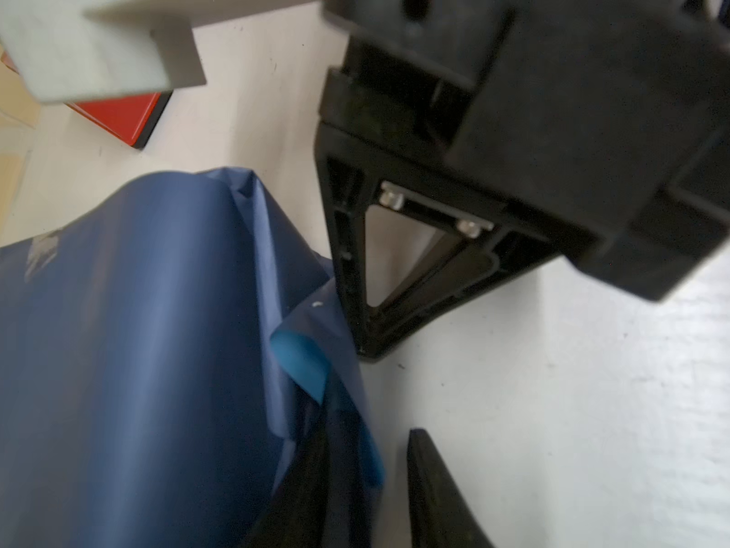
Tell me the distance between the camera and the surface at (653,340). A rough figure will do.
About 92 mm.

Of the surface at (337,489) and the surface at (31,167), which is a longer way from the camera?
The surface at (31,167).

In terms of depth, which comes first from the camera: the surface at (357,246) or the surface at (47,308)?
The surface at (357,246).

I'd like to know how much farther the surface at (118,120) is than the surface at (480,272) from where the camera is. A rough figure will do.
About 160 mm.

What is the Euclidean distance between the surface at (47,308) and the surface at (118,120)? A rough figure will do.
About 202 mm.

